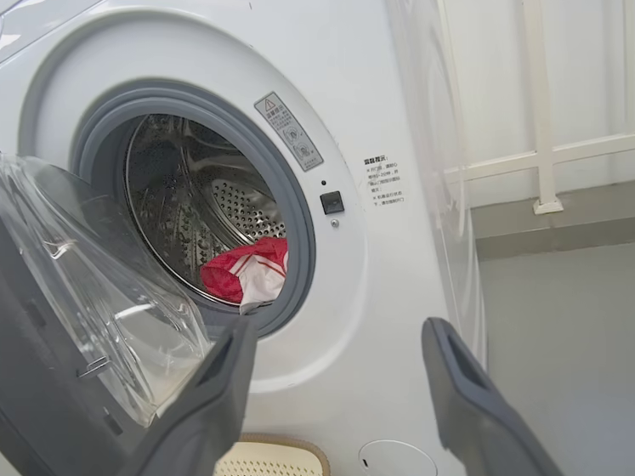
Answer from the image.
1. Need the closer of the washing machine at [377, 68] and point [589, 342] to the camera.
washing machine at [377, 68]
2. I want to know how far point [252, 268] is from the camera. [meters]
0.605
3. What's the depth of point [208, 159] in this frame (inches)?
29.2
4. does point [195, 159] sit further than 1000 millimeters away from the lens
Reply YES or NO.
NO
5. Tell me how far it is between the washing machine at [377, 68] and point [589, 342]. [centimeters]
67.6
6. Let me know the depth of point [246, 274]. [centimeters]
60.4
